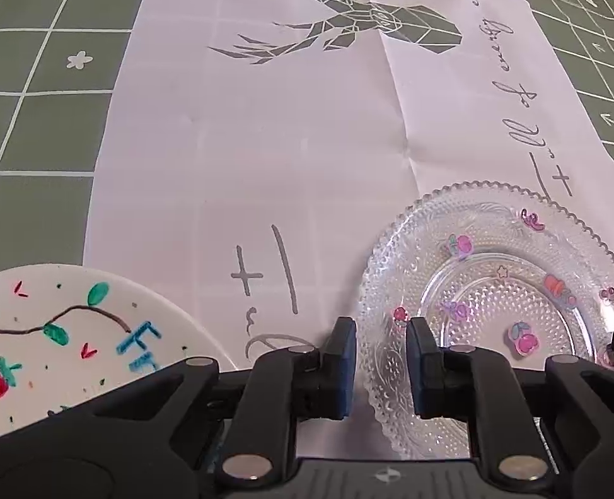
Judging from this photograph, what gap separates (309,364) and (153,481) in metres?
0.056

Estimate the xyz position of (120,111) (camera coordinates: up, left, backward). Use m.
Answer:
(0.060, 0.086, -0.195)

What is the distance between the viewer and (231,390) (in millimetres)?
96

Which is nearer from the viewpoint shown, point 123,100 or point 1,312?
point 1,312

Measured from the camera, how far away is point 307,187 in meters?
0.197

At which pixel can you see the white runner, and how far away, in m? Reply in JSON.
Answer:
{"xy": [321, 99], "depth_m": 0.221}

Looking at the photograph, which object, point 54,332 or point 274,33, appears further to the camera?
point 274,33

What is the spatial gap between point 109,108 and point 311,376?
15.6 cm

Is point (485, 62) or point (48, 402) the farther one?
point (485, 62)

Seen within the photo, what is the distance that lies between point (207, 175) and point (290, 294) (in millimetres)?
60

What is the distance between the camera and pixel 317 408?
0.104 m

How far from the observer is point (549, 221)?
0.679ft

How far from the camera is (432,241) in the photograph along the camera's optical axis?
7.61 inches

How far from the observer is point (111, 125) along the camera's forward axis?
19.1 centimetres

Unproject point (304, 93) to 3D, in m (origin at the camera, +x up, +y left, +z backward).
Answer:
(0.075, 0.002, -0.221)

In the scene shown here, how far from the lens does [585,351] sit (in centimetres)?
18.4

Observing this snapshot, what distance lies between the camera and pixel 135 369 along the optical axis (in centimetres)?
14.5

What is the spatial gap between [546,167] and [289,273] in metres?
0.160
